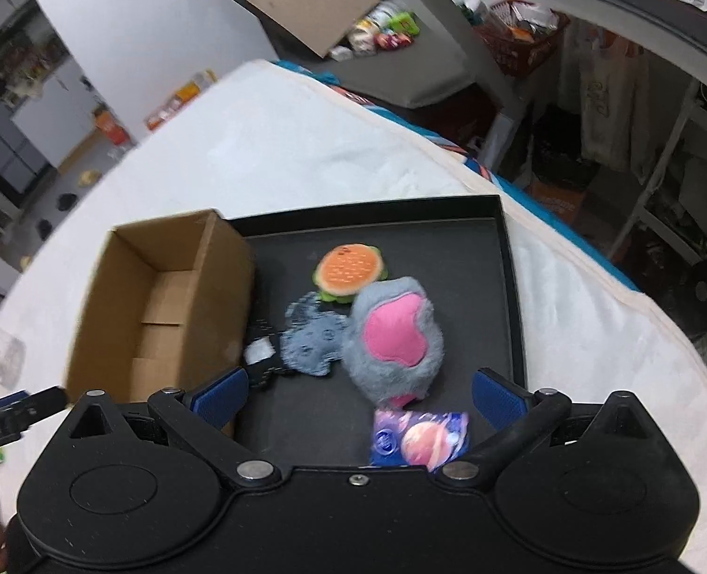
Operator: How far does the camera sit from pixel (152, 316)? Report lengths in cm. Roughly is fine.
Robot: About 35 centimetres.
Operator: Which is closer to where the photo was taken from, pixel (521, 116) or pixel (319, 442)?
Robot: Pixel (319, 442).
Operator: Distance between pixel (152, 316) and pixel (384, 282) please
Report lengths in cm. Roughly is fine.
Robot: About 28 centimetres.
